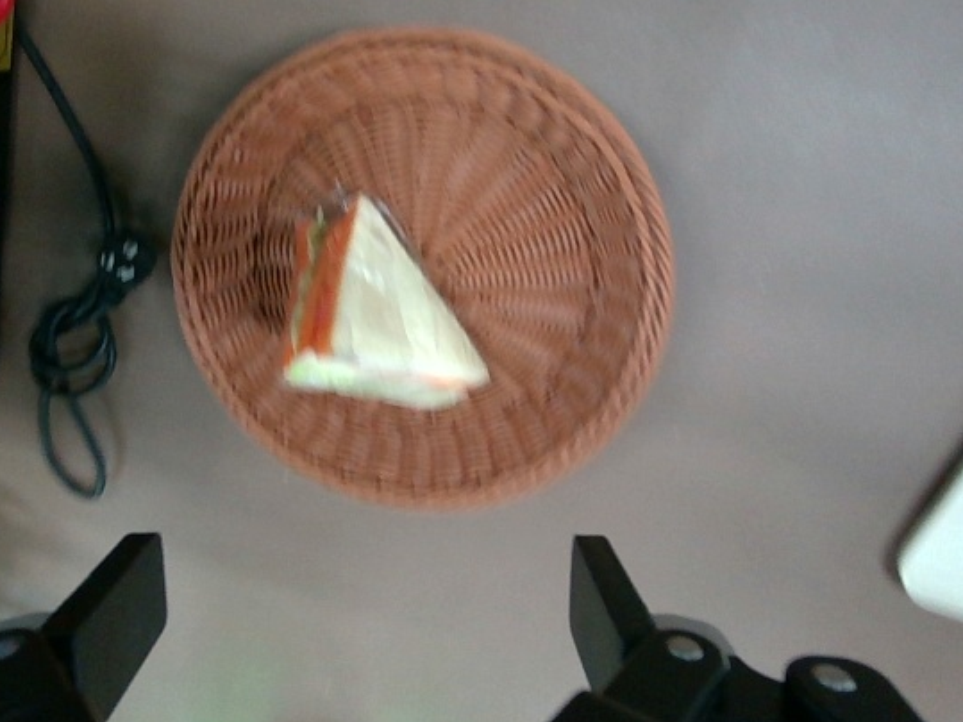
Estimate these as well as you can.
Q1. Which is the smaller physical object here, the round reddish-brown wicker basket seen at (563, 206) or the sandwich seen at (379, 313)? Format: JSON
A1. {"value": "sandwich"}

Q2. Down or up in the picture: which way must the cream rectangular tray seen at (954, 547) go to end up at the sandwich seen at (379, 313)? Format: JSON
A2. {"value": "up"}

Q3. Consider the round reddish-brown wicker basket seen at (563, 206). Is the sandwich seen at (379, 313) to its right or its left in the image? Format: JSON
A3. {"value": "left"}

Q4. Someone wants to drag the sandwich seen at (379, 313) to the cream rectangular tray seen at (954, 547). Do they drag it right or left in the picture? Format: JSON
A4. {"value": "right"}

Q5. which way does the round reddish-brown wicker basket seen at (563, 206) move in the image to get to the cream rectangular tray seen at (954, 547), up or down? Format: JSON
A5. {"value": "down"}

